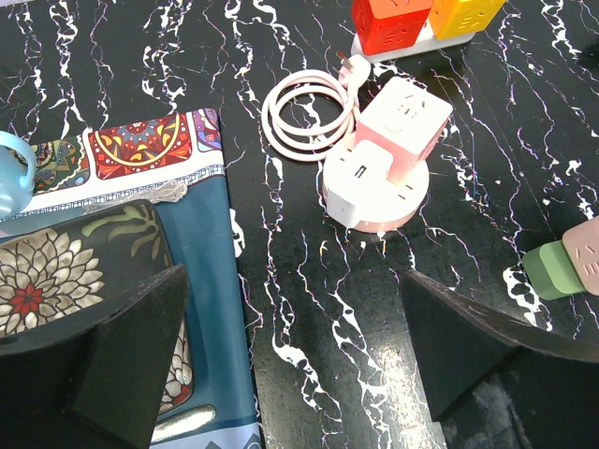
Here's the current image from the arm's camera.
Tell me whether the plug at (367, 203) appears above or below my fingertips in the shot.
Above
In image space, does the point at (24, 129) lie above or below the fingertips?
Above
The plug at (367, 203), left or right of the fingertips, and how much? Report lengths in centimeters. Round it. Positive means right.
5
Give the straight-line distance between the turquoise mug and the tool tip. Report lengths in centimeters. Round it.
35
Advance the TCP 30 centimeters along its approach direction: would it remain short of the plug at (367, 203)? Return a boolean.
False
